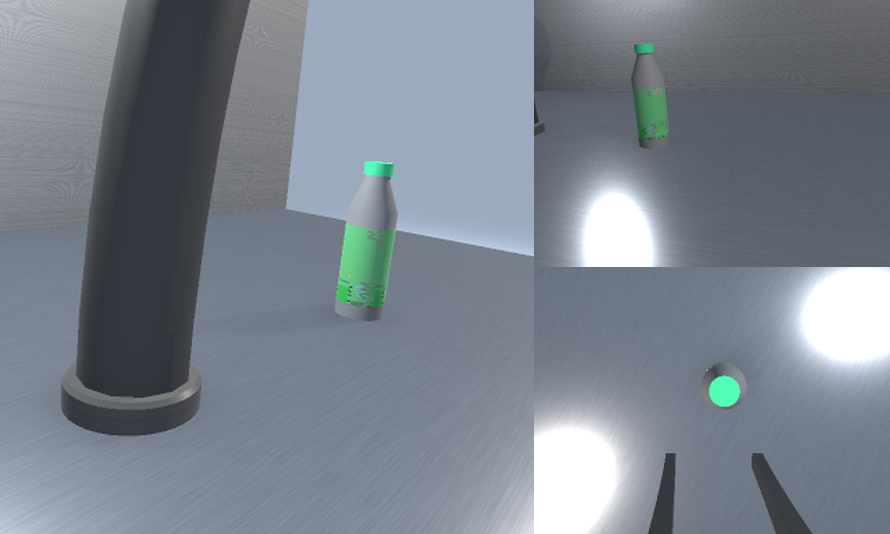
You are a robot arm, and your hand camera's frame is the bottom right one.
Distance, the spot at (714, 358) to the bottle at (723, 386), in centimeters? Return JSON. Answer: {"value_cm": 16.7}
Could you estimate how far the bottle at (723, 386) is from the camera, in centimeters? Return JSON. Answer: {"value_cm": 31.5}
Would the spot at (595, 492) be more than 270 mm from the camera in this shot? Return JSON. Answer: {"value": true}
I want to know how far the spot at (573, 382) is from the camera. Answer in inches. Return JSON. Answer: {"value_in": 19.0}
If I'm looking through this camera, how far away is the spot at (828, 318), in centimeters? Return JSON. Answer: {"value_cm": 46.3}
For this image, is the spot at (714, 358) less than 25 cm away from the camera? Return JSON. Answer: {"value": false}
